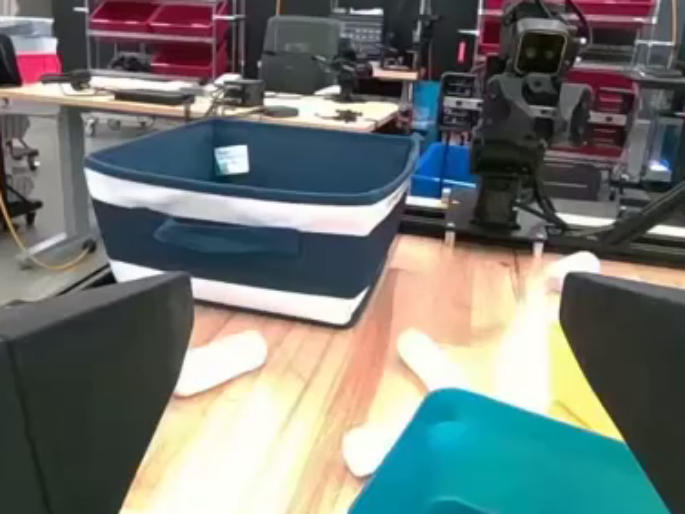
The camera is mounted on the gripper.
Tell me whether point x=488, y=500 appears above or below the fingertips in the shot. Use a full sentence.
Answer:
In the shot, point x=488, y=500 is below the fingertips.
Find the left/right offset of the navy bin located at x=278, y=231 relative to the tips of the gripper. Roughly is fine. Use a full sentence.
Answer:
Lining my fingers up with the navy bin located at x=278, y=231 takes a sideways move of 5 centimeters to the left.
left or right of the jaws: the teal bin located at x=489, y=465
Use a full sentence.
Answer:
To bring the tool in line with the teal bin located at x=489, y=465, nudge it right.
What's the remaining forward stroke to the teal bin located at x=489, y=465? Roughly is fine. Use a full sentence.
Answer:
In the pointing direction, the distance still to close between the jaws and the teal bin located at x=489, y=465 is 15 centimeters.
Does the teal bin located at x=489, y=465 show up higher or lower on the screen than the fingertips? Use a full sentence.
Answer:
In the photo, the teal bin located at x=489, y=465 appears lower than the fingertips.
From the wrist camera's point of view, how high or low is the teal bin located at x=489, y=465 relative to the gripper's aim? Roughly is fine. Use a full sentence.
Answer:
On the wrist cam picture, the teal bin located at x=489, y=465 is away from where the fingers aim, vertically, by 19 centimeters down.
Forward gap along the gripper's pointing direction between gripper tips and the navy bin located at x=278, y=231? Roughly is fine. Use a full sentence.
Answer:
The axial distance from the jaws to the navy bin located at x=278, y=231 is 34 centimeters.
